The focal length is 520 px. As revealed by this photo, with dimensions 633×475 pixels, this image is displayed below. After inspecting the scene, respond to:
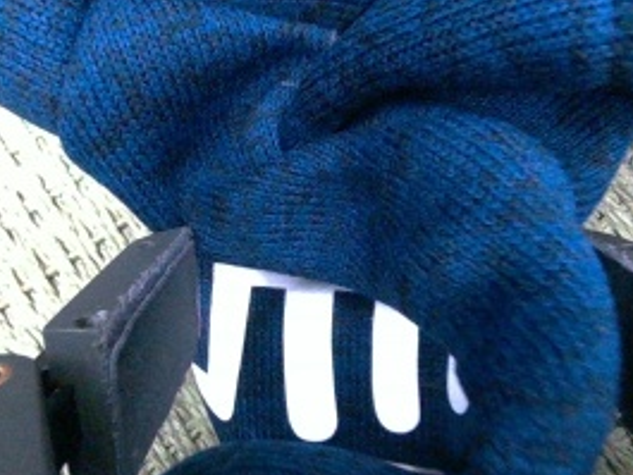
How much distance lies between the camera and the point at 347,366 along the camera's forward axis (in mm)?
96

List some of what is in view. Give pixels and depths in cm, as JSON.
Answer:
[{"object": "dark blue knitted garment", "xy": [366, 120], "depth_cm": 8.3}]

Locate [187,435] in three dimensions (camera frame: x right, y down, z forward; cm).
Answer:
(-4.4, 6.9, 18.2)

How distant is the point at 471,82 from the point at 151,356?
6.2 cm

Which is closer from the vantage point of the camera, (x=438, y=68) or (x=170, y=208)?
(x=438, y=68)

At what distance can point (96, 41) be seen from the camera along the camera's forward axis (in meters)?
0.088

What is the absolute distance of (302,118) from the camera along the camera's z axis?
0.088 meters

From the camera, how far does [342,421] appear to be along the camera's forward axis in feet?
0.319

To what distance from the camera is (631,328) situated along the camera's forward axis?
0.079 meters

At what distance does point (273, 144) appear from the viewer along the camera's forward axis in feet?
0.300

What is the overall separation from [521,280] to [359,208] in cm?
2.8

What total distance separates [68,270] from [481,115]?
169 millimetres

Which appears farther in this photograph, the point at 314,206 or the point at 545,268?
the point at 314,206

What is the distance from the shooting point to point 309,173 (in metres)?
0.088

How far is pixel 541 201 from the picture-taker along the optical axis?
67 millimetres

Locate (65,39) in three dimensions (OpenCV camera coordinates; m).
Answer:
(-0.043, -0.034, 0.089)

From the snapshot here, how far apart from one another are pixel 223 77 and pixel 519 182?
53 mm

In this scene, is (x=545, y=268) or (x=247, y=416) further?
(x=247, y=416)
